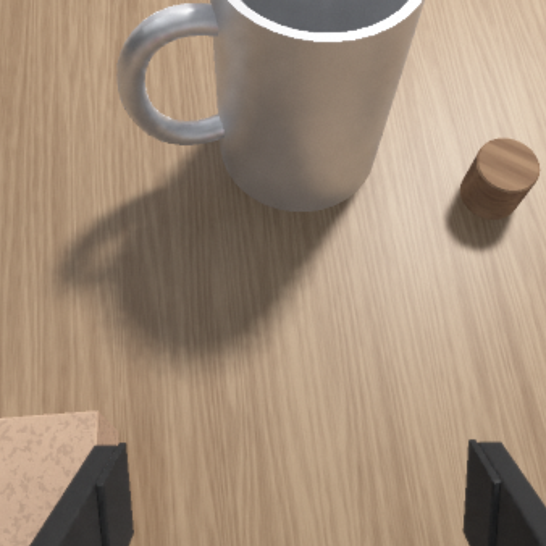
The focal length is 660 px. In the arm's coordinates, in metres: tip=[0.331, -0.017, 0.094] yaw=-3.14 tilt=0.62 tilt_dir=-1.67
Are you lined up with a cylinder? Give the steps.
Cylinder: pixel (499, 178)
Spot straight below the gripper: (273, 522)
Gap right in the image: about 0.093 m
Gap up in the image: about 0.133 m
Image right, in the arm's axes = (cos(yaw), sin(yaw)) = (cos(-3.14), sin(-3.14)) = (-1.000, -0.002)
Image up, in the arm's axes = (-sin(yaw), cos(yaw)) = (0.002, -1.000)
Move = gap right * image right + gap up * image up = 0.093 * (-1.000, -0.002) + 0.133 * (0.002, -1.000) = (-0.093, -0.133) m
Target = tip + move = (0.331, -0.017) + (-0.093, -0.133) = (0.238, -0.150) m
Length of the move = sqrt((-0.093)^2 + (-0.133)^2) = 0.162 m
Lined up (within 0.02 m)? 0.162 >= 0.02, so no
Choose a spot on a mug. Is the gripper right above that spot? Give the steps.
Mug: pixel (283, 89)
Spot straight below the gripper: (273, 522)
Gap right in the image: about 0.001 m
Gap up in the image: about 0.131 m
Image right, in the arm's axes = (cos(yaw), sin(yaw)) = (cos(-3.14), sin(-3.14)) = (-1.000, -0.002)
Image up, in the arm's axes = (-sin(yaw), cos(yaw)) = (0.002, -1.000)
Move = gap right * image right + gap up * image up = 0.001 * (-1.000, -0.002) + 0.131 * (0.002, -1.000) = (-0.001, -0.131) m
Target = tip + move = (0.331, -0.017) + (-0.001, -0.131) = (0.330, -0.148) m
Length of the move = sqrt((-0.001)^2 + (-0.131)^2) = 0.131 m
Lined up (within 0.02 m)? 0.131 >= 0.02, so no
